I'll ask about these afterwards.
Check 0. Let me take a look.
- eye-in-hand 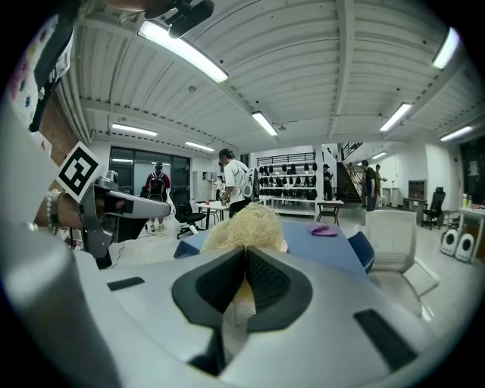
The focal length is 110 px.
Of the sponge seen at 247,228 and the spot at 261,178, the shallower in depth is the sponge seen at 247,228.
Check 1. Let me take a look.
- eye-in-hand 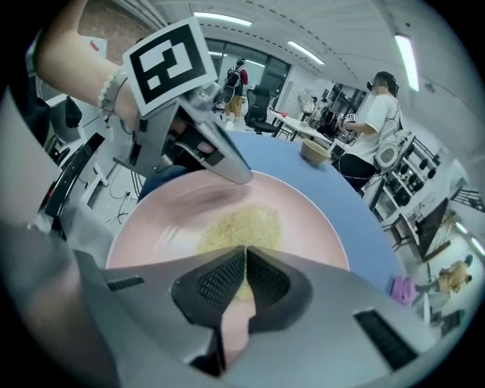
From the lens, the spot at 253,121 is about 6 feet away.
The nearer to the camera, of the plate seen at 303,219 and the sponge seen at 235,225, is the sponge.
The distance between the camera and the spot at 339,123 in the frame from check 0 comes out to 7 feet.
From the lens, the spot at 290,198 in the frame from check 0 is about 12 feet away.
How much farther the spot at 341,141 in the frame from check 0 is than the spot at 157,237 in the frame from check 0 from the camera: 3 feet.
